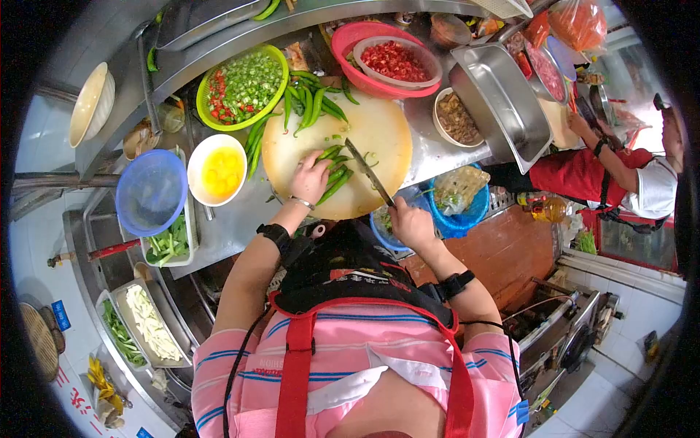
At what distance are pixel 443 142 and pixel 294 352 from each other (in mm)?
595

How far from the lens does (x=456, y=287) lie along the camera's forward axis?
37.2 centimetres

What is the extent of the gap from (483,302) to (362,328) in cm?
25.9

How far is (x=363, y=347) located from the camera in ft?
0.681

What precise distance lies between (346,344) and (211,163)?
525mm

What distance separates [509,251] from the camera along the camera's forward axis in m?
1.487

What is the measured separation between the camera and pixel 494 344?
0.811 feet

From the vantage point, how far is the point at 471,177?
1023 mm

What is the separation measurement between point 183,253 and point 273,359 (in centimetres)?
47.1

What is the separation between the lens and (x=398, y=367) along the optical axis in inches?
6.89

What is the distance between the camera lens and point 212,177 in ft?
1.592

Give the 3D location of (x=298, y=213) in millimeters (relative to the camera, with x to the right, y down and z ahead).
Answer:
(-104, -17, 427)

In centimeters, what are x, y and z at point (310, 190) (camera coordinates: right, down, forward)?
(-8.2, -6.5, 44.2)

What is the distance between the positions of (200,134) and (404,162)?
570mm

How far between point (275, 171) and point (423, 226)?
35.5cm

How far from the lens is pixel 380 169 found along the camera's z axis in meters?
0.520

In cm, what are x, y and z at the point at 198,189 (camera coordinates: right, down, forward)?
(-38.5, -8.3, 46.1)

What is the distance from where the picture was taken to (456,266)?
381 mm
